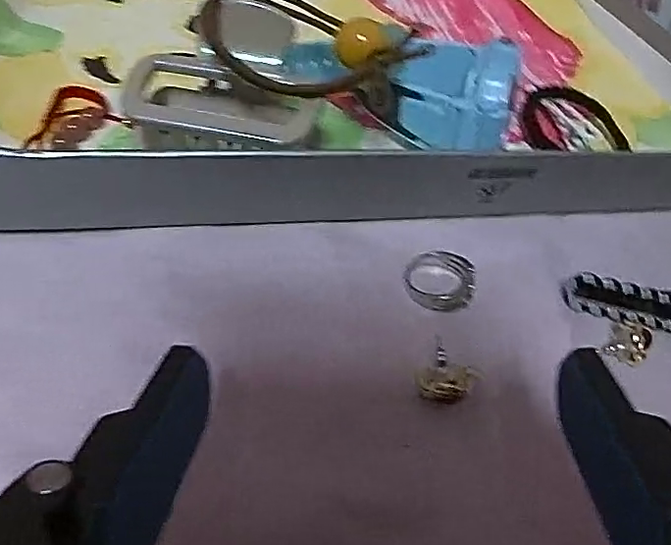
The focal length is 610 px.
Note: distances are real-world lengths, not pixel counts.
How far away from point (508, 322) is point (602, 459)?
0.087m

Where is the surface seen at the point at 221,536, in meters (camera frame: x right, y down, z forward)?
(-0.025, 0.057, 0.119)

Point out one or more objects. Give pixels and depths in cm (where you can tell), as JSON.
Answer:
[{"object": "black-and-white checked hair clip", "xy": [640, 302], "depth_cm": 17.7}, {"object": "pink tablecloth", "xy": [2, 322], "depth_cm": 14.3}, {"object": "silver ring", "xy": [440, 278]}, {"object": "grey metal tray", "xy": [296, 190], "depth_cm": 16.9}, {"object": "small gold earring", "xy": [443, 381], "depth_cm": 15.3}, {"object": "bangle", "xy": [286, 37]}]

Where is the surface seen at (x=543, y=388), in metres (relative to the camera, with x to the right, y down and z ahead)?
(0.057, 0.033, 0.158)

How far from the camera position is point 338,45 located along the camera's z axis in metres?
0.181

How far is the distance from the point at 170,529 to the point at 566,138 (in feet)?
0.693

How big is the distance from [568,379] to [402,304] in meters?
0.071

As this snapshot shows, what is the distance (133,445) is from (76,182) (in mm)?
91

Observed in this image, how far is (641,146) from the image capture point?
0.824 feet

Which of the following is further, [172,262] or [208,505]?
[172,262]

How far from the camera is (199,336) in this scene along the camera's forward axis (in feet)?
0.500

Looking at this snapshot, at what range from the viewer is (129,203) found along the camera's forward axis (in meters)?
0.161

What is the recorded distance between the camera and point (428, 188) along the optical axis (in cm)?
17.8

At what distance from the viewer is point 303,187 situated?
0.553 ft

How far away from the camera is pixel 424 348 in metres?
0.162

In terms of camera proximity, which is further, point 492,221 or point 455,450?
point 492,221

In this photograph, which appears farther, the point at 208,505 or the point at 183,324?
the point at 183,324

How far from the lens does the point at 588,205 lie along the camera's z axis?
0.676ft
